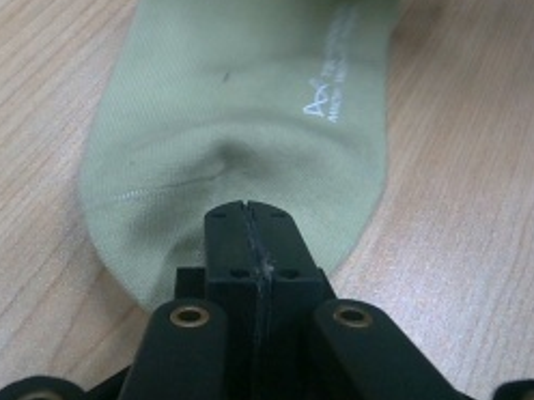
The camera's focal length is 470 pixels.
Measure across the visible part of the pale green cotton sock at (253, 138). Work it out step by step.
Physical span: about 8.1 cm
Edge pixels: (93, 124), (385, 150)
Span in the image = sqrt((385 - 93)^2 + (150 - 124)^2) = 293 px
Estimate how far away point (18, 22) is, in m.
0.144
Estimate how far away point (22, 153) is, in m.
0.123
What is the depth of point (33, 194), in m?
0.118
